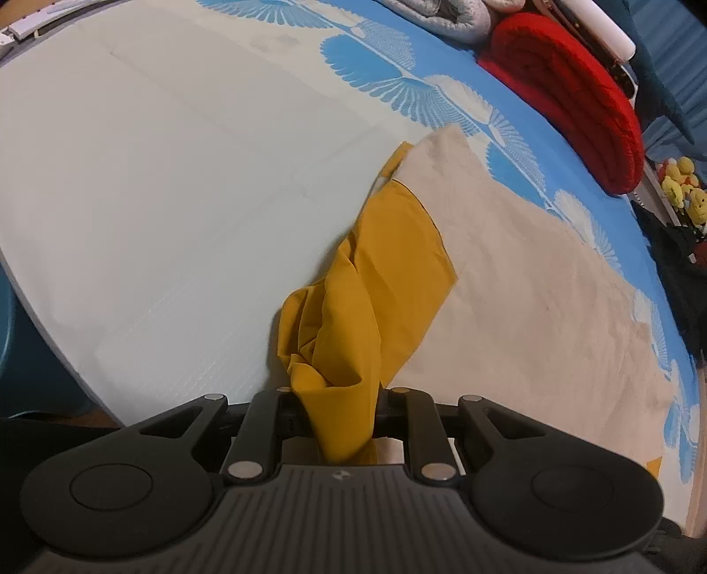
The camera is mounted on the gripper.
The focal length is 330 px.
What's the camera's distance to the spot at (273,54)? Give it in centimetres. 31.9
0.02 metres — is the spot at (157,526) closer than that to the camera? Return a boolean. false
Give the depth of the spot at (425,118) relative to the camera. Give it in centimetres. 37.7
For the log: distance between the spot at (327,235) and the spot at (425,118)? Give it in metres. 0.259
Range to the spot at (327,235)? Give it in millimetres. 241
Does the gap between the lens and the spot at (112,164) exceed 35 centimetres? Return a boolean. false
